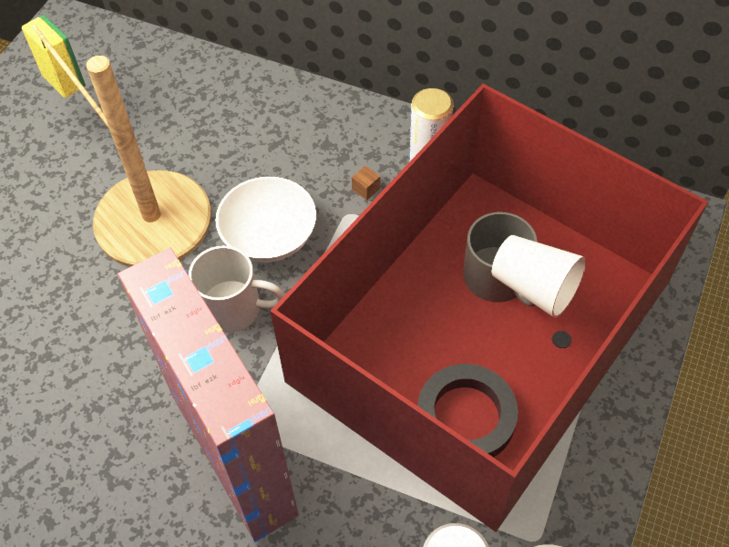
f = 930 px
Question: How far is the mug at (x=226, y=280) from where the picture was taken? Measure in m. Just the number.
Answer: 1.188

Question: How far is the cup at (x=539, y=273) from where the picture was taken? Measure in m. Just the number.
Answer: 1.027

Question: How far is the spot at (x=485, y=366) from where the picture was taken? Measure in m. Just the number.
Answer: 1.121

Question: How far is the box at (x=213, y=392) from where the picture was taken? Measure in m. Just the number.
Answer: 0.809

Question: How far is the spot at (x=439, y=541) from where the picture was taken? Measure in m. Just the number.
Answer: 0.891

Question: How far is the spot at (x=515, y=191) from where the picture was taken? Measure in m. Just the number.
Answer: 1.247

